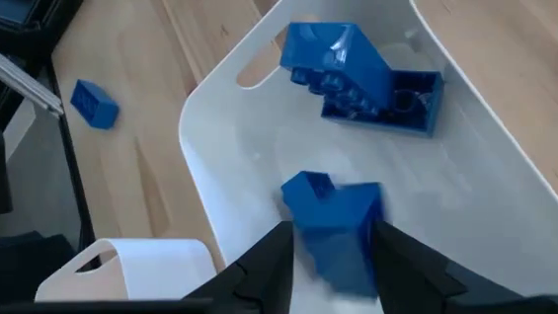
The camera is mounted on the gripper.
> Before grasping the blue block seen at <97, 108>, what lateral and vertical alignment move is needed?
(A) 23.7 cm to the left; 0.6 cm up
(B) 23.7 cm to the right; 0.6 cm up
(A) 23.7 cm to the left; 0.6 cm up
